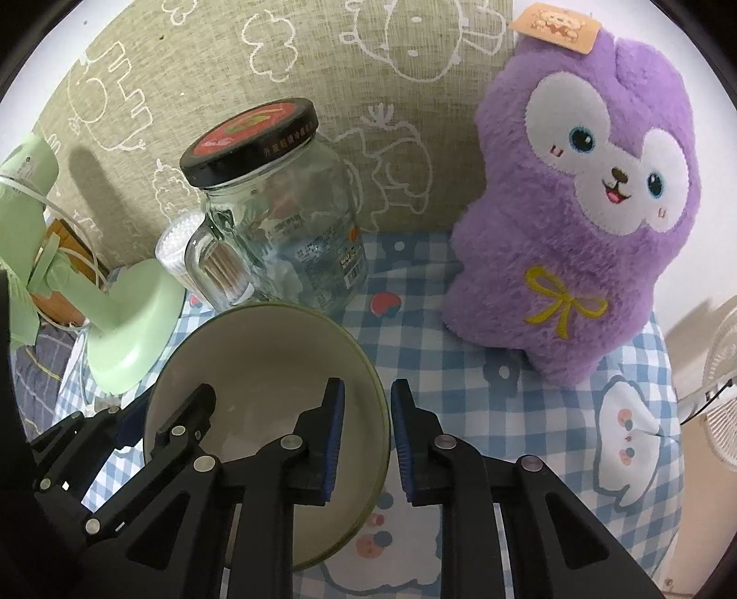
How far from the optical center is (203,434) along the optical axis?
0.405ft

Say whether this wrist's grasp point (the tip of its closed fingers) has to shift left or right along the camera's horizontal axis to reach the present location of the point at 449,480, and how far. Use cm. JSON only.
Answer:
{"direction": "right", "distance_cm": 2.1}

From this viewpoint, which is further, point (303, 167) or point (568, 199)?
point (303, 167)

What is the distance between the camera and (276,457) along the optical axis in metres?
0.070

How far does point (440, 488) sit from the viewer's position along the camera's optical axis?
6.4 centimetres

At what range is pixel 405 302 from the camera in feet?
0.667

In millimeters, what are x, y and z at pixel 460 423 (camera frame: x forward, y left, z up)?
(153, -55, -63)

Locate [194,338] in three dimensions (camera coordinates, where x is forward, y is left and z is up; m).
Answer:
(0.132, 0.092, -0.012)

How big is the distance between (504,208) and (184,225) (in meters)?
0.226

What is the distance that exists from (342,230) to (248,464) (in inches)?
4.97

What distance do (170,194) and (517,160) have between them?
284mm

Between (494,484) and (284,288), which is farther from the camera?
(284,288)

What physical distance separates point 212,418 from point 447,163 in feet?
0.730

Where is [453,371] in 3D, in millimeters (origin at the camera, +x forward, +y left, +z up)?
(171, -55, -35)

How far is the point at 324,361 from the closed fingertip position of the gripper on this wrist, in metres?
0.026

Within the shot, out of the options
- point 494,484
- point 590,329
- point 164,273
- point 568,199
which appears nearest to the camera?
point 494,484

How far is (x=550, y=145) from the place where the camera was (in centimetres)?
8.3

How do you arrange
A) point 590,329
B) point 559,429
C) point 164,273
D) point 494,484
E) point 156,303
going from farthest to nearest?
point 164,273 > point 156,303 > point 559,429 > point 590,329 > point 494,484

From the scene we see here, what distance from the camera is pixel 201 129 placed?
155 millimetres

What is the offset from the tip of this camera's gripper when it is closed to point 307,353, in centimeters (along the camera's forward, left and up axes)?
(0.7, 3.0, 1.8)

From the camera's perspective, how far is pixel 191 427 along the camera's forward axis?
11.3 cm

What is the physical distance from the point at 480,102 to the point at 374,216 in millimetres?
126

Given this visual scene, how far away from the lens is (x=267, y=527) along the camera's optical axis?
0.046 m

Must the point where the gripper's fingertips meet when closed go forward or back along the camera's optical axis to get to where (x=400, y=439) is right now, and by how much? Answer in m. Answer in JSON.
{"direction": "back", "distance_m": 0.044}

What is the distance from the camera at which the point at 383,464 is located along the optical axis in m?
0.090

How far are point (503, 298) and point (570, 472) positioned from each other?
0.121 meters

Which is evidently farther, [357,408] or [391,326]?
[391,326]
